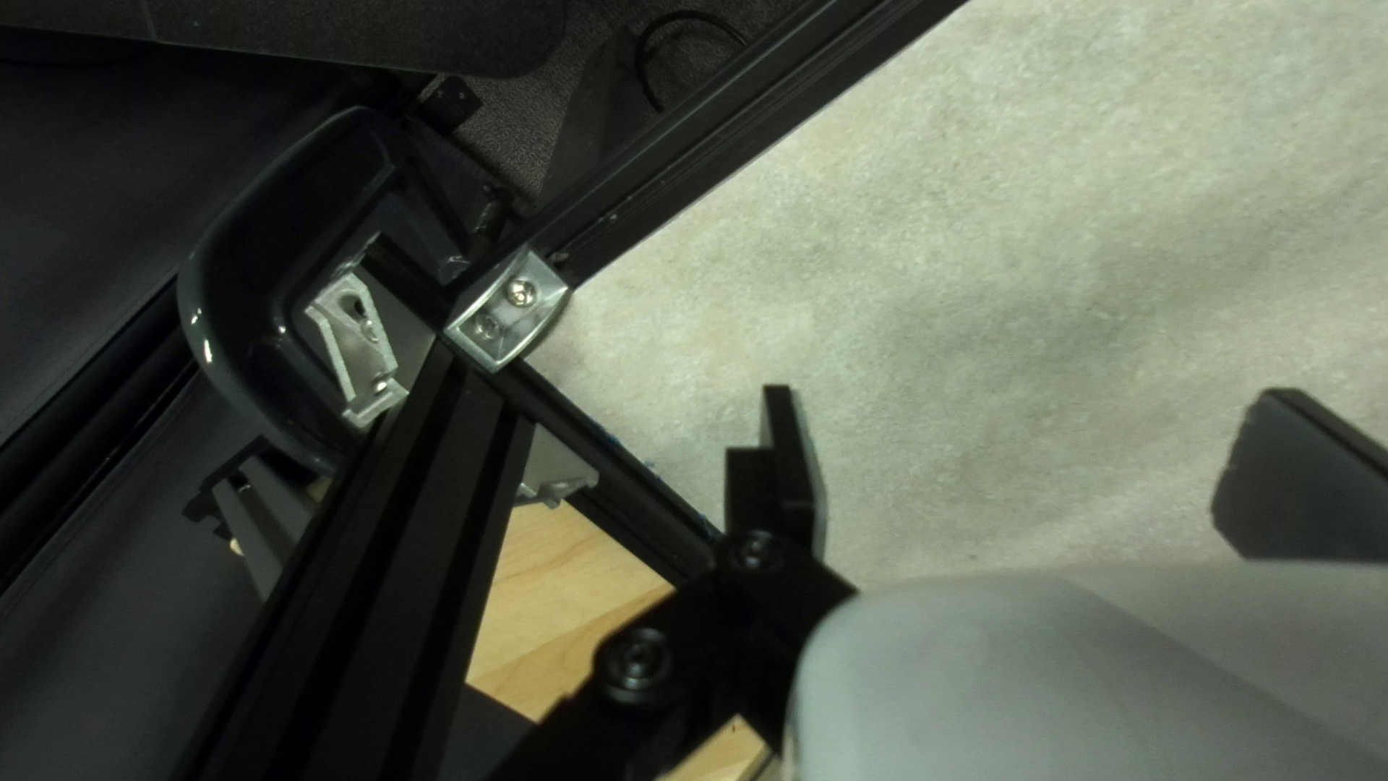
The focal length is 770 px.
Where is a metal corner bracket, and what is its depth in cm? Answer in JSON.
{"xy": [510, 308], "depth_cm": 22.7}
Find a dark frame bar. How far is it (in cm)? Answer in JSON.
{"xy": [370, 578], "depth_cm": 16.2}
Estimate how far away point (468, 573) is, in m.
0.184
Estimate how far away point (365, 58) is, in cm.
35.8
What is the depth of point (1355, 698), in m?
0.067
